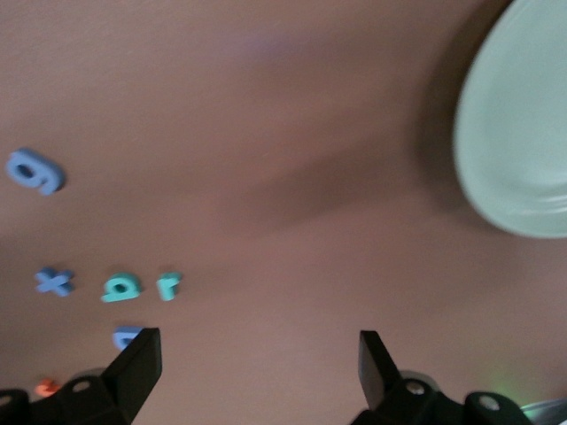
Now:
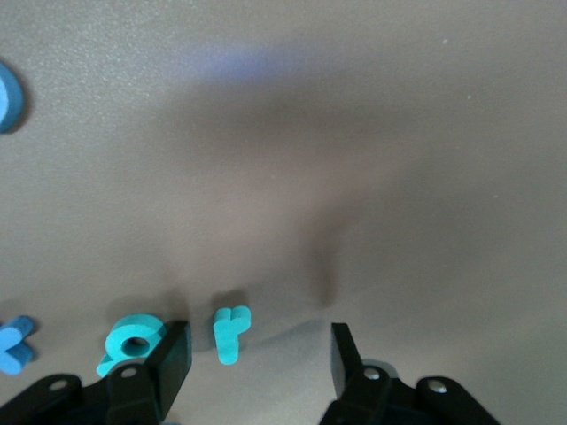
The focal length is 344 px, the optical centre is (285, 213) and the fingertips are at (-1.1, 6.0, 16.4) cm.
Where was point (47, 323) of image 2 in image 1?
[78, 274]
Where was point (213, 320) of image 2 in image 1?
[156, 279]
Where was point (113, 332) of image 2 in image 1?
[110, 280]
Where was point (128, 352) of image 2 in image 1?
[117, 290]
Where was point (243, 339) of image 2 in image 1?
[176, 288]
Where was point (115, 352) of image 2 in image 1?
[110, 290]
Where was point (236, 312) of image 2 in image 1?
[170, 275]
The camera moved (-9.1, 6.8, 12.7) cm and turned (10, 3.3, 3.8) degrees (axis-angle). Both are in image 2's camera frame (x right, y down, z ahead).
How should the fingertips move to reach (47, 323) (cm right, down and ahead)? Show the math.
In image 1: (78, 274)
Lens distortion: small
With the camera's turn undone = (78, 274) rotated by (-10, -3.3, -3.8) degrees = (45, 358)
Disparity in y = 358 - 323 = 35 px
Pixels from centre = 358 - 213 = 145 px
Depth = (focal length * move down - pixels from centre * move ahead) / disparity = (344 * 6.8 - 145 * 12.7) / 35 = (2339.2 - 1841.5) / 35 = 497.7 / 35 = 14.2 cm
Right of the camera = (x - centre x) * depth / focal length = (47 - 285) * 14.2 / 344 = -9.8 cm
Down from the camera = (y - centre y) * depth / focal length = (323 - 213) * 14.2 / 344 = 4.5 cm
From the fingertips = (right, down, depth) - fingertips = (-9.8, 4.5, 14.2) - (-1.1, 6.0, 16.4) = (-8.7, -1.5, -2.2) cm
Between the fingers? no
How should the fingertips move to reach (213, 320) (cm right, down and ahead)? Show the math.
In image 1: (156, 279)
Lens distortion: small
With the camera's turn undone = (156, 279) rotated by (-10, -3.3, -3.8) degrees = (132, 357)
Disparity in x = 132 - 213 = -81 px
Pixels from centre = 132 - 285 = -153 px
Depth = (focal length * move right - pixels from centre * move ahead) / disparity = (344 * (-9.1) - (-153) * 12.7) / (-81) = (-3130.4 - (-1943.1)) / (-81) = -1187.3 / (-81) = 14.7 cm
Right of the camera = (x - centre x) * depth / focal length = (213 - 285) * 14.7 / 344 = -3.1 cm
Down from the camera = (y - centre y) * depth / focal length = (320 - 213) * 14.7 / 344 = 4.6 cm
From the fingertips = (right, down, depth) - fingertips = (-3.1, 4.6, 14.7) - (-1.1, 6.0, 16.4) = (-2.0, -1.4, -1.7) cm
Between the fingers? maybe
